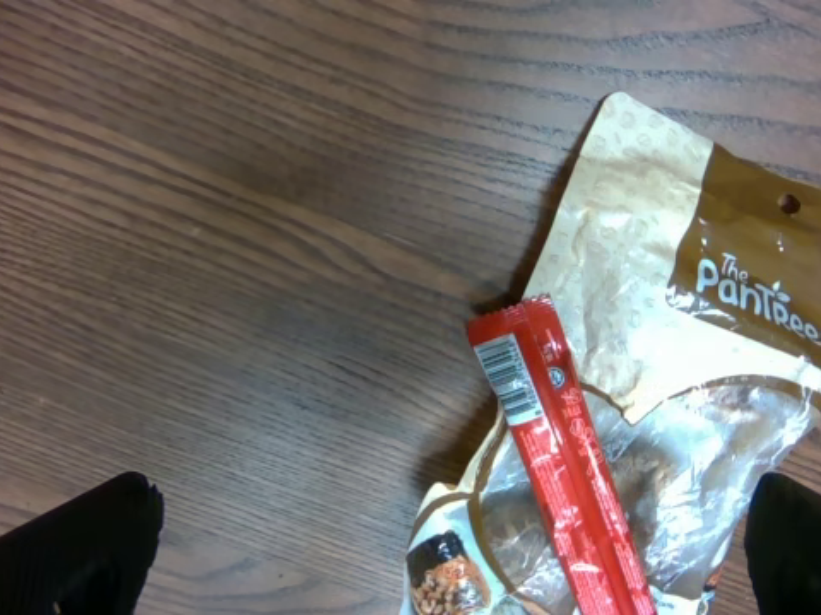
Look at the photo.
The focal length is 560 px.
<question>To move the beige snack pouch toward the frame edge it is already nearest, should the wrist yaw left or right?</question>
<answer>left</answer>
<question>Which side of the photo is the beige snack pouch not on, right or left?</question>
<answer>left</answer>
